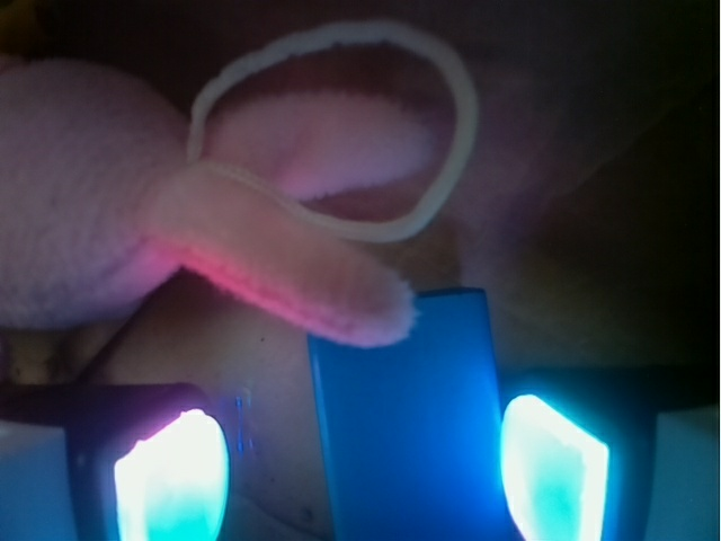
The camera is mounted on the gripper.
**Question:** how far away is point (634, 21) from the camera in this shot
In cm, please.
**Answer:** 9.8 cm

